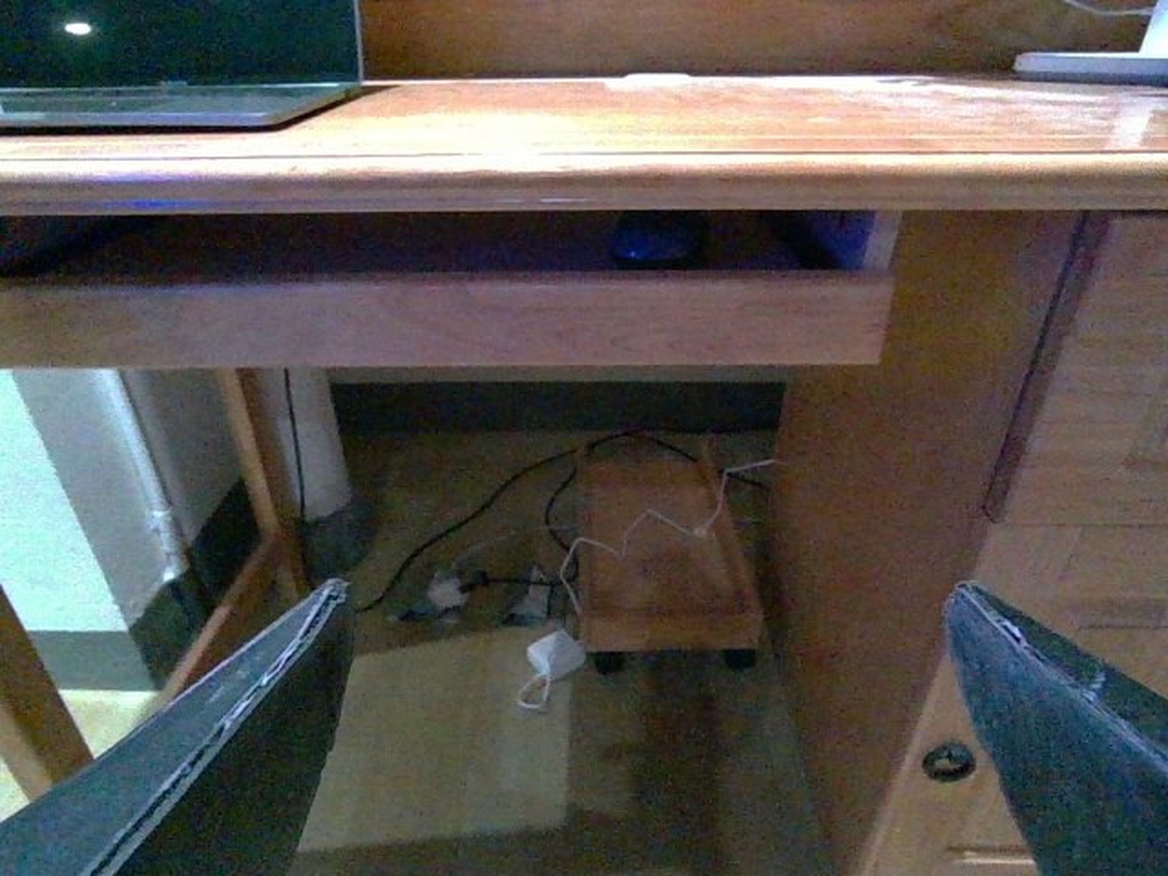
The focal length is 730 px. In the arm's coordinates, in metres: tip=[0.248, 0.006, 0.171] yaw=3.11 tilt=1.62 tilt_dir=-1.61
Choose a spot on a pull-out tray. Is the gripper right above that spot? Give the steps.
Pull-out tray: at (440, 320)
Going straight down, the gripper lands at: (641, 609)
Offset right in the picture ≈ -0.083 m
Offset up in the picture ≈ 0.285 m
Picture right, in the arm's axes = (cos(yaw), sin(yaw)) = (cos(3.11), sin(3.11)) = (-1.000, 0.032)
Picture up, in the arm's axes = (-sin(yaw), cos(yaw)) = (-0.032, -1.000)
Move = offset right * picture right + offset up * picture up = -0.083 * (-1.000, 0.032) + 0.285 * (-0.032, -1.000) = (0.074, -0.288) m
Goal = tip + move = (0.248, 0.006) + (0.074, -0.288) = (0.322, -0.282) m
Length of the move = sqrt(0.074^2 + (-0.288)^2) = 0.297 m
Lined up (within 0.02 m)? 0.297 >= 0.02, so no
